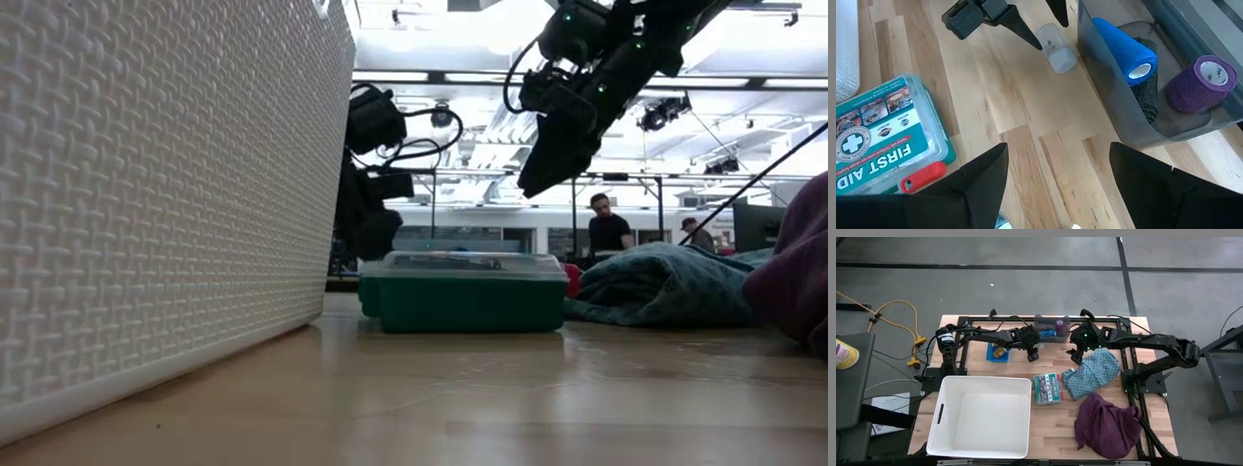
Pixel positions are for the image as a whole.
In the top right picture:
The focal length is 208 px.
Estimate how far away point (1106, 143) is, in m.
0.25
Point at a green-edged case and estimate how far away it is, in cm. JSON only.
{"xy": [885, 137], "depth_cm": 20.6}
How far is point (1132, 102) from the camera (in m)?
0.18
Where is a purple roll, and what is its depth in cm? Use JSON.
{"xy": [1202, 83], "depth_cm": 21.1}
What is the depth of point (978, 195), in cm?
6.7
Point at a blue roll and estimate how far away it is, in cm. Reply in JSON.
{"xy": [1126, 52], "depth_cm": 20.7}
